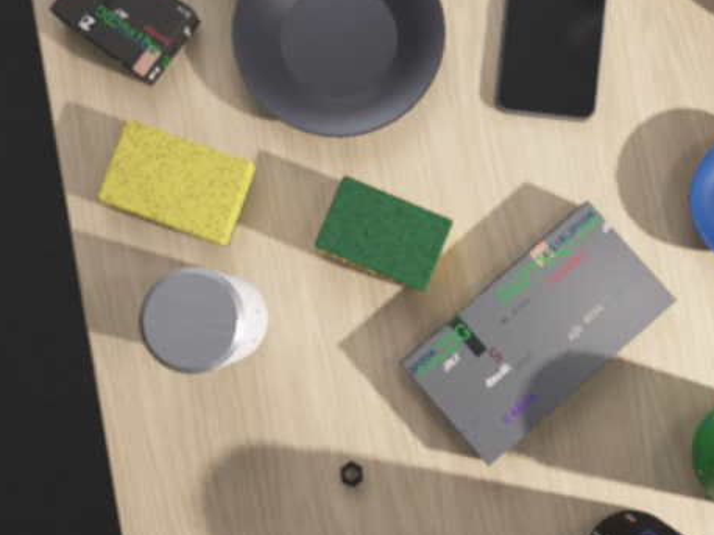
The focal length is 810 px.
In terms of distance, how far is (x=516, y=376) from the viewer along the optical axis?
587 millimetres

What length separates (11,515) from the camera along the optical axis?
4.997 feet

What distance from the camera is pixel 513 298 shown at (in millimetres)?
590

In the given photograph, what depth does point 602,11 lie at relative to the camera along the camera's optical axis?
2.031 ft

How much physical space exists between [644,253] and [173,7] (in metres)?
0.401

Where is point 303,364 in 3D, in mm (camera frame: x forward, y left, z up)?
(614, 41, -73)

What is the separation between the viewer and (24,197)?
1.556 meters

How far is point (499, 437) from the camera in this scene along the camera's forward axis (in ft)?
1.918

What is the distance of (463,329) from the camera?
589 mm

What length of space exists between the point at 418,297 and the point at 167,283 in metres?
0.203

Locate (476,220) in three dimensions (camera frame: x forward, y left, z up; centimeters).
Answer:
(61.9, -9.1, 3.6)

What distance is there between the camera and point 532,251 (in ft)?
1.941

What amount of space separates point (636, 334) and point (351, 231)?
0.722 ft

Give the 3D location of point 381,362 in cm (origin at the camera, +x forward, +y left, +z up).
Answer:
(61.4, -1.8, -7.2)

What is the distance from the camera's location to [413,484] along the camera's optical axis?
60.9cm
